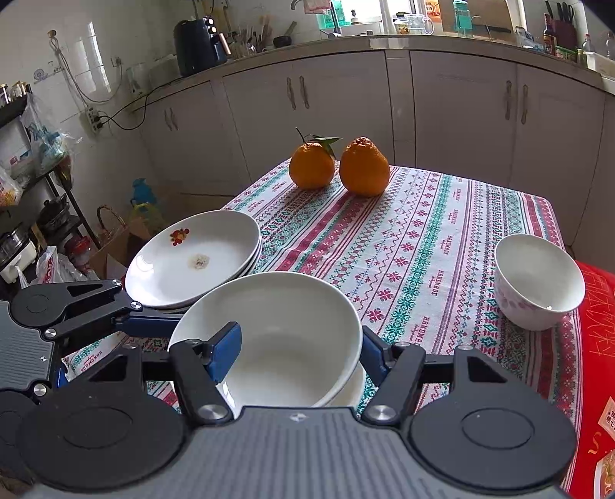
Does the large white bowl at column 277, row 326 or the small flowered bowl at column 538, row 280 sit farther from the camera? the small flowered bowl
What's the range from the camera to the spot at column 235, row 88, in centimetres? 110.0 centimetres
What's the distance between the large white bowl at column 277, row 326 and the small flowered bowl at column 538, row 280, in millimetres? 279 millimetres
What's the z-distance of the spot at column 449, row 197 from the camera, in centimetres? 40.5 centimetres
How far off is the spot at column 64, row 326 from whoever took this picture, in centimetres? 12.1 centimetres
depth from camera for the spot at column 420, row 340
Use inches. 9.4 inches
